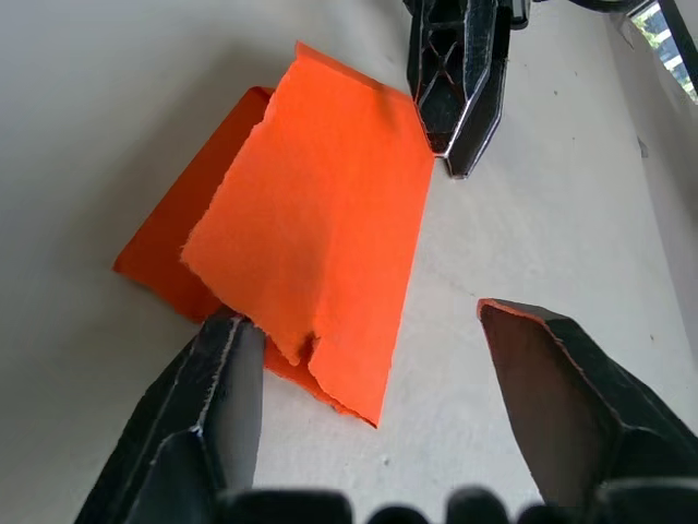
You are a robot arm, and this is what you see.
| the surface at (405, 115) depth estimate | 16.2cm. |
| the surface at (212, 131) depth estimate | 11.7cm. |
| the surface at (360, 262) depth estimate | 12.8cm. |
